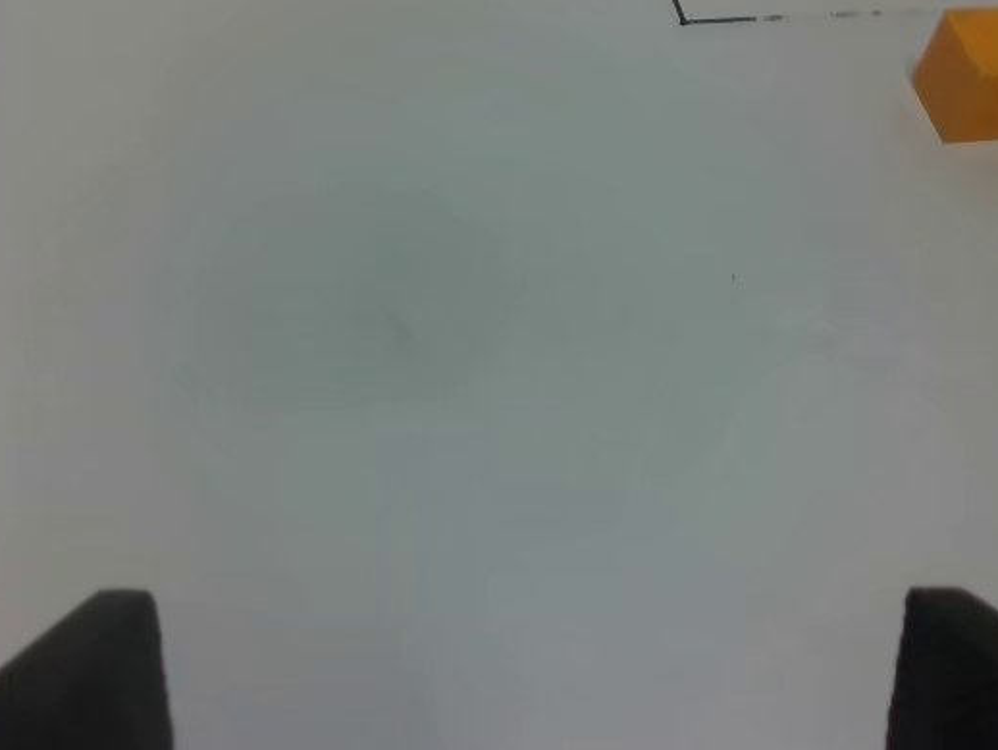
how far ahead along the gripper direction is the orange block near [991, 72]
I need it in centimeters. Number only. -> 36.8
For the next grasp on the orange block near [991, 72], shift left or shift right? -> right
